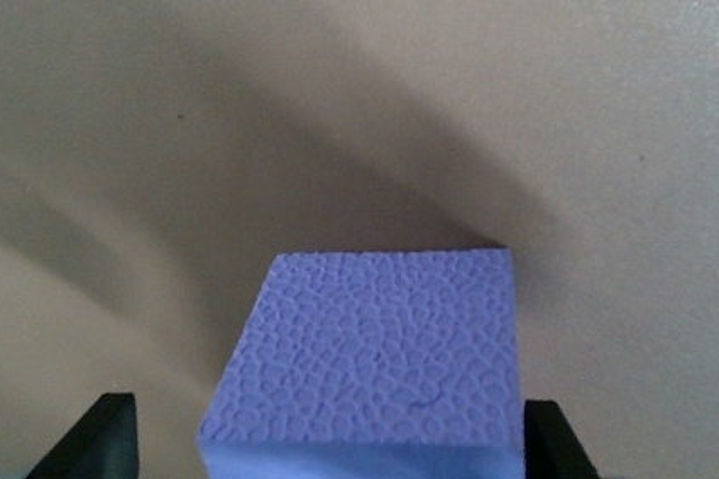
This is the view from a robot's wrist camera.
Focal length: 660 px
Estimate the distance between the fingertips and the blue-purple block. No need to be exact. -> 54mm
